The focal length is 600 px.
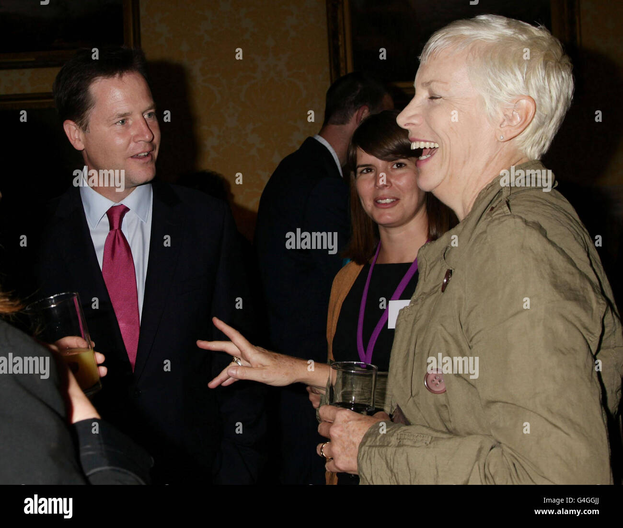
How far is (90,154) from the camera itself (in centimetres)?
214

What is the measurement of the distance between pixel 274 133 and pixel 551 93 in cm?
358

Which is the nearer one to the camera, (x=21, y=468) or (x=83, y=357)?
(x=21, y=468)

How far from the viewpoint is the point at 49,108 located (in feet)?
14.8

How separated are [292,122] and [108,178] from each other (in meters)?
2.78

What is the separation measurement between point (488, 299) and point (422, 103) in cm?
58

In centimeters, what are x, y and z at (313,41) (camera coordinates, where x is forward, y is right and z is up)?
(464, 2, 174)

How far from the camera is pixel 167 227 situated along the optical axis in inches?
81.7

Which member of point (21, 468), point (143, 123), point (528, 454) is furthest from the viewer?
point (143, 123)

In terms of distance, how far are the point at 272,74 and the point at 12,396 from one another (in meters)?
4.27

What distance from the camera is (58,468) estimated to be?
0.71 metres

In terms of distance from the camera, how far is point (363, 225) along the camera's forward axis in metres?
2.54

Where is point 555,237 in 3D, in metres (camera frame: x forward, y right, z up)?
(1.03, 0.42, 0.05)

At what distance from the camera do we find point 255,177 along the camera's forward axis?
470 centimetres

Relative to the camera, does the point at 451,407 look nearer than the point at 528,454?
No

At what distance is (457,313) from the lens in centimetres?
112

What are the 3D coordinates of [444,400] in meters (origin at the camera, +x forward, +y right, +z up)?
(1.17, 0.26, -0.27)

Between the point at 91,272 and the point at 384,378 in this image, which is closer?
the point at 384,378

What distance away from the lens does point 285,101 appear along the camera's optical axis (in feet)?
15.4

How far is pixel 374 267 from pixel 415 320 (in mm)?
1059

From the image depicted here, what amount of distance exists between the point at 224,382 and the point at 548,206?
3.62 feet

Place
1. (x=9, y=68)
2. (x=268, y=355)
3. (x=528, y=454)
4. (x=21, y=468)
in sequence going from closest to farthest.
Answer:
(x=21, y=468)
(x=528, y=454)
(x=268, y=355)
(x=9, y=68)

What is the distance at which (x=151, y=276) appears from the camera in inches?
78.5
